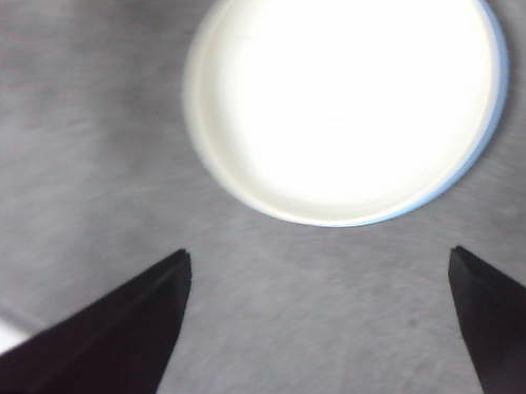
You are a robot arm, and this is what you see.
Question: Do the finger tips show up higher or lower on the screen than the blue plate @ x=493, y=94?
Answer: lower

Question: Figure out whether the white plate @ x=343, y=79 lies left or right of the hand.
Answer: right

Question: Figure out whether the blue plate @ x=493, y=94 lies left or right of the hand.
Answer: right

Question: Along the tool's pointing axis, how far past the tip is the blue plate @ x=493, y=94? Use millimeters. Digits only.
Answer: 189

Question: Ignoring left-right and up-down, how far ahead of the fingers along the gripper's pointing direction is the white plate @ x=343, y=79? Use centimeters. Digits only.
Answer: 23.8

